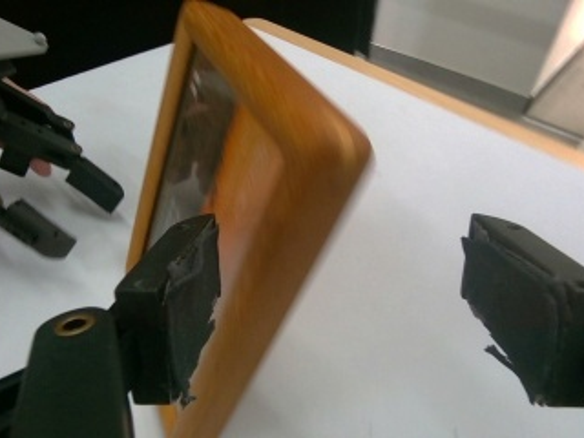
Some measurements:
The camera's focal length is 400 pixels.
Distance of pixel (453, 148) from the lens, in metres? about 0.361 metres
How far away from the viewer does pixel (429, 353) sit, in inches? about 8.9 inches
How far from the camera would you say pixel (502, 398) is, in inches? about 8.2 inches
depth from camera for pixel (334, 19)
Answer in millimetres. about 1477 millimetres
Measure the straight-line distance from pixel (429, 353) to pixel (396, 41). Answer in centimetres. about 187.3 centimetres
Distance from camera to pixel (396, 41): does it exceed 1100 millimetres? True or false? true
